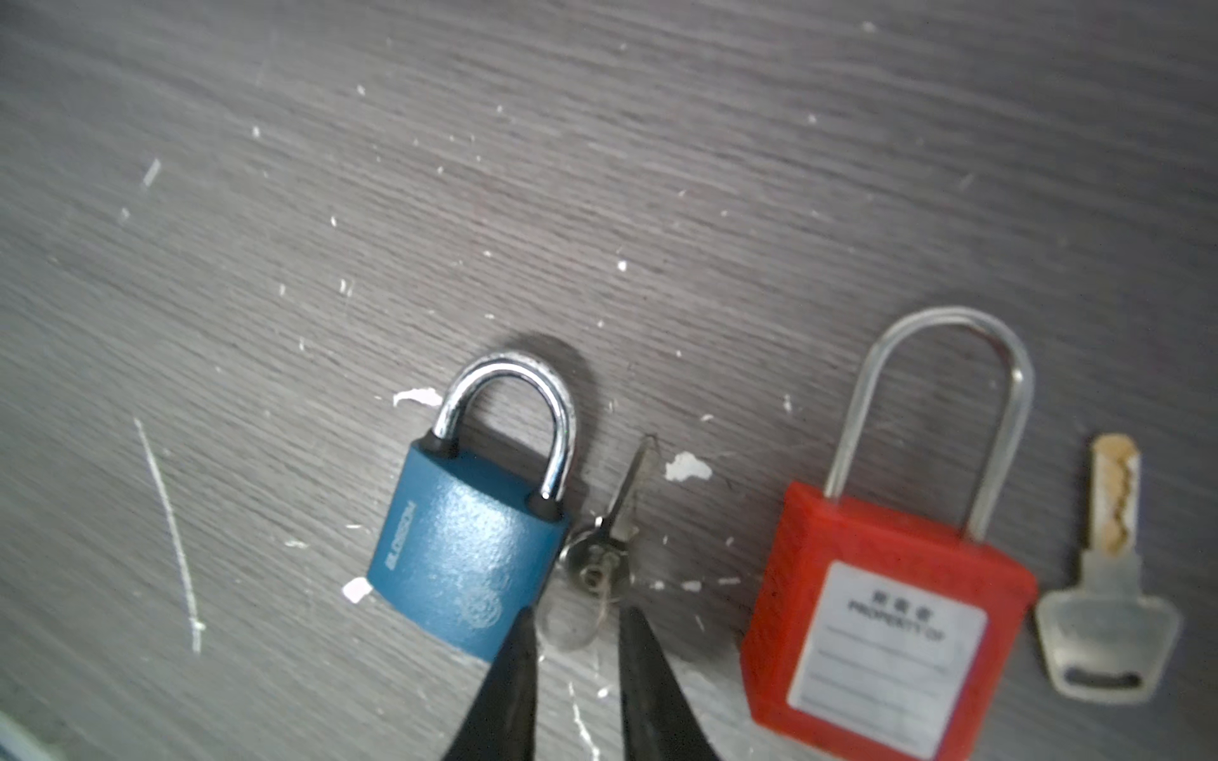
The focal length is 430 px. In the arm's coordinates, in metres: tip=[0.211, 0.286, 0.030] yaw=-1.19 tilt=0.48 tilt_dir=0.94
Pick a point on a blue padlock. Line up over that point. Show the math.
Blue padlock: pixel (462, 553)
Where the gripper would land: (597, 581)
Gap right in the image ≈ -0.029 m
Gap up in the image ≈ 0.011 m
Image right, in the arm's axes = (cos(yaw), sin(yaw)) = (cos(-1.19), sin(-1.19)) = (0.372, -0.928)
Image up, in the arm's axes = (-sin(yaw), cos(yaw)) = (0.928, 0.372)
Move = gap right × image right + gap up × image up = -0.029 × (0.372, -0.928) + 0.011 × (0.928, 0.372) = (-0.001, 0.031) m
Goal = tip + move = (0.211, 0.286) + (-0.001, 0.031) = (0.210, 0.317) m
Length of the move = √((-0.001)² + 0.031²) = 0.031 m
Already lined up (within 0.02 m)? 0.031 ≥ 0.02, so no
